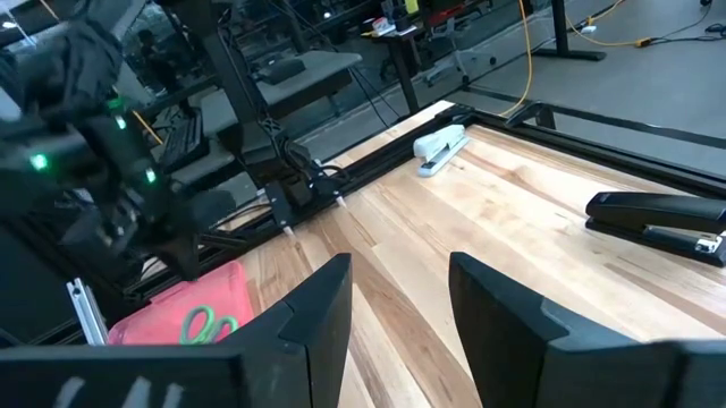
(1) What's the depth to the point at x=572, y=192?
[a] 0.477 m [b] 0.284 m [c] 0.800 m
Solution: a
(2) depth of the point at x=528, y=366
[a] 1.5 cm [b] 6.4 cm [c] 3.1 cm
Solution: b
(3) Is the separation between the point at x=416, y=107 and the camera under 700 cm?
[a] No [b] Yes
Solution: b
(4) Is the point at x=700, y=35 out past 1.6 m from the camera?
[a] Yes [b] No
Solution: a
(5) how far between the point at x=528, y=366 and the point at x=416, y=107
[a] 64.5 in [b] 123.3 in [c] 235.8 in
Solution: b
